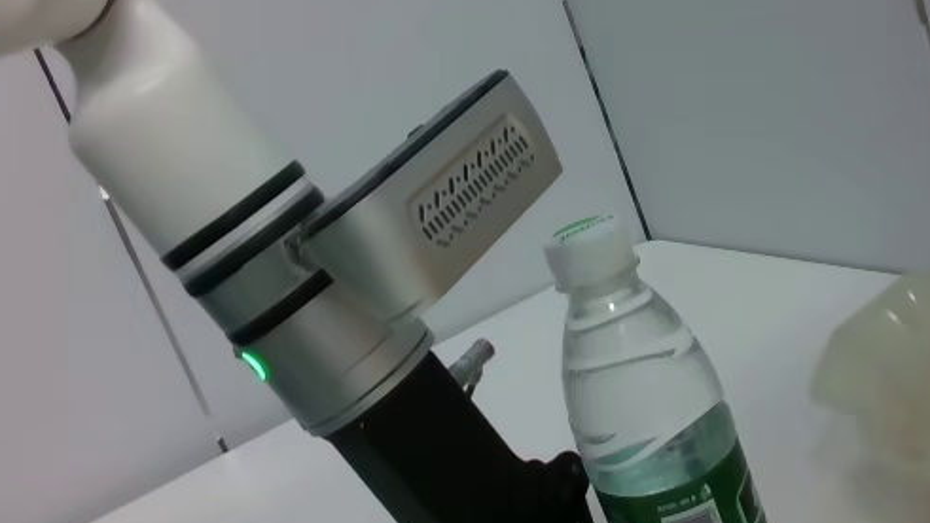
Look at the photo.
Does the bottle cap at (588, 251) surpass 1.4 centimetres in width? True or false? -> True.
